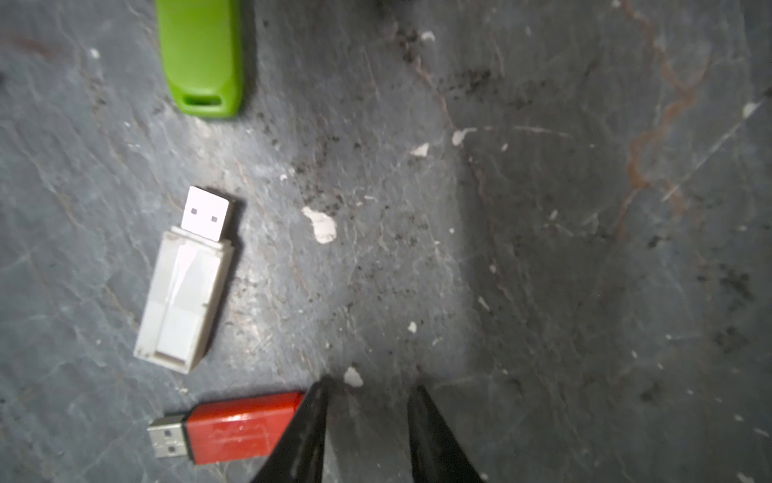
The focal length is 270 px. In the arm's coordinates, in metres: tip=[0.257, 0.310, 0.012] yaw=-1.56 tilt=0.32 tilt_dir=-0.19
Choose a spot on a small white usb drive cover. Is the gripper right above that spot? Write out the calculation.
Small white usb drive cover: at (194, 255)
Spot straight below the gripper: (372, 387)
Offset right in the picture ≈ -0.054 m
Offset up in the picture ≈ 0.049 m
Picture right, in the arm's axes = (cos(yaw), sin(yaw)) = (cos(-1.56), sin(-1.56)) = (0.011, -1.000)
Picture up, in the arm's axes = (-sin(yaw), cos(yaw)) = (1.000, 0.011)
Move = offset right · picture right + offset up · picture up = -0.054 · (0.011, -1.000) + 0.049 · (1.000, 0.011) = (0.048, 0.055) m
New position = tip + move = (0.257, 0.310) + (0.048, 0.055) = (0.305, 0.365) m
Length of the move = √(0.048² + 0.055²) = 0.073 m
Lined up (within 0.02 m)? 0.073 ≥ 0.02, so no
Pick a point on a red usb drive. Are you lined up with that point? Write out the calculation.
Red usb drive: at (229, 430)
Spot straight below the gripper: (372, 387)
Offset right in the picture ≈ -0.050 m
Offset up in the picture ≈ -0.008 m
Picture right, in the arm's axes = (cos(yaw), sin(yaw)) = (cos(-1.56), sin(-1.56)) = (0.011, -1.000)
Picture up, in the arm's axes = (-sin(yaw), cos(yaw)) = (1.000, 0.011)
Move = offset right · picture right + offset up · picture up = -0.050 · (0.011, -1.000) + (-0.008) · (1.000, 0.011) = (-0.009, 0.050) m
New position = tip + move = (0.257, 0.310) + (-0.009, 0.050) = (0.248, 0.360) m
Length of the move = √((-0.009)² + 0.050²) = 0.051 m
Lined up (within 0.02 m)? 0.051 ≥ 0.02, so no
